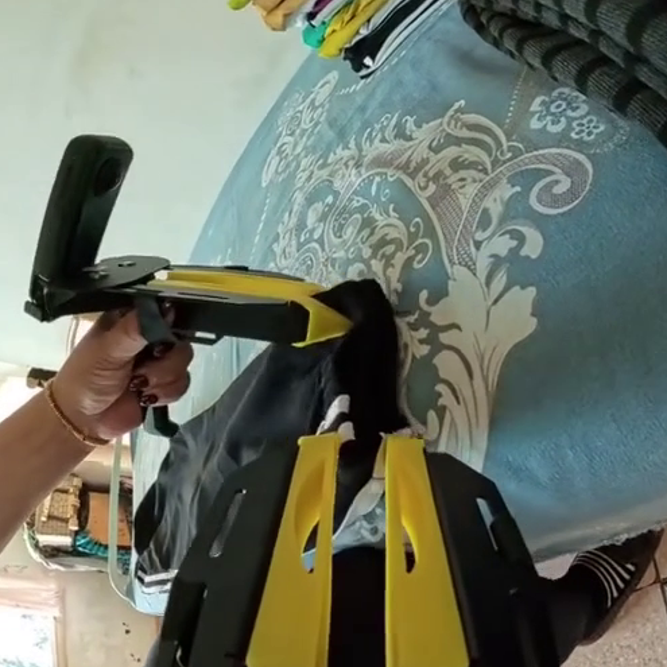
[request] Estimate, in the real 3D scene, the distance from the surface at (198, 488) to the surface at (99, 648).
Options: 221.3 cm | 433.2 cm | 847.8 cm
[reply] 433.2 cm
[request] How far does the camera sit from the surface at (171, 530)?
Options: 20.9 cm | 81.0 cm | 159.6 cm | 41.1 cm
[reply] 81.0 cm
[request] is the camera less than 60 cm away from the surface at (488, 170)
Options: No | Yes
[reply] Yes
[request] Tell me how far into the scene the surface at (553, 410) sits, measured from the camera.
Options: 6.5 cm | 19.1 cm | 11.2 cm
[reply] 19.1 cm
